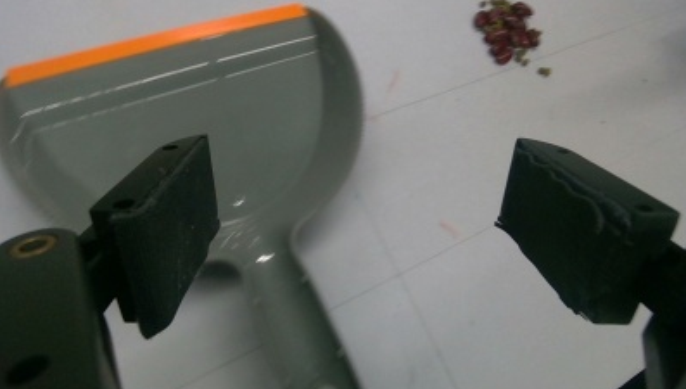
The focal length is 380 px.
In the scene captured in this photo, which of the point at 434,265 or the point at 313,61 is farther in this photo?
the point at 313,61

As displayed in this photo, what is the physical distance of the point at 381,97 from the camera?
0.791 ft

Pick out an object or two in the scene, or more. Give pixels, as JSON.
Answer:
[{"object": "grey dustpan", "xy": [185, 133]}]

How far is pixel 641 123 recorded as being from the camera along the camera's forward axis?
0.909ft

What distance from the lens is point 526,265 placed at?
22.2 centimetres

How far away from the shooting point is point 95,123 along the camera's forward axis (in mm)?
200

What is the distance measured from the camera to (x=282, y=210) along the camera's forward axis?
0.204 metres

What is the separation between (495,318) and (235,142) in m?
0.175

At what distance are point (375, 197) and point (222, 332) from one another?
0.108 metres

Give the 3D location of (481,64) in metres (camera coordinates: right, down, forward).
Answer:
(0.098, -0.092, 0.266)

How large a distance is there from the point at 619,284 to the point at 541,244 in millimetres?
18

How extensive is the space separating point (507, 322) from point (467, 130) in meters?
0.119

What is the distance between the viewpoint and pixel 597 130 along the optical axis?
267 millimetres

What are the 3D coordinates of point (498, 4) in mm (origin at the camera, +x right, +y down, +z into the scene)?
(119, -146, 287)

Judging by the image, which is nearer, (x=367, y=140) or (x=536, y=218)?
(x=536, y=218)

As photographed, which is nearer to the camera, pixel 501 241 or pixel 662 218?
pixel 662 218

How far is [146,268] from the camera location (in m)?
0.070

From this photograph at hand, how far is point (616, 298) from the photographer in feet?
0.243
